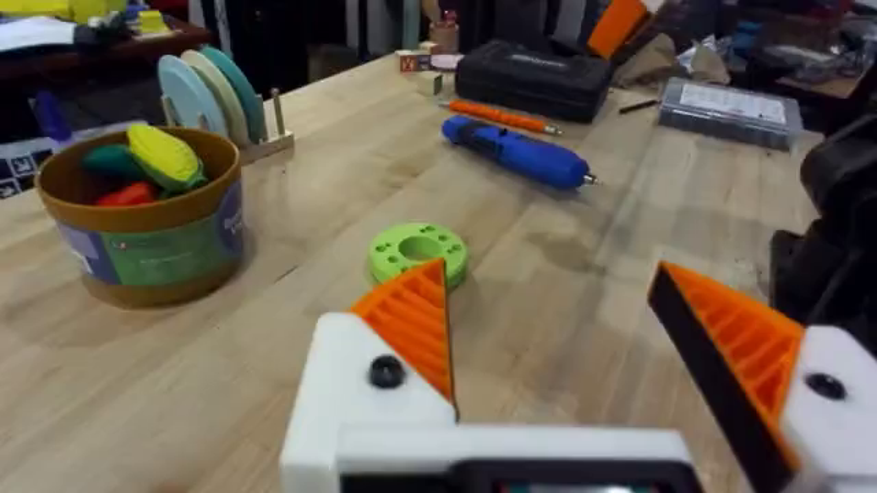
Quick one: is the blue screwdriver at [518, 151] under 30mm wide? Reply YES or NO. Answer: NO.
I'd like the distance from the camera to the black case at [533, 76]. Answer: 769mm.
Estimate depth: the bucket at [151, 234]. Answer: 351mm.
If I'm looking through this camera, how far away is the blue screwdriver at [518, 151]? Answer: 596mm.
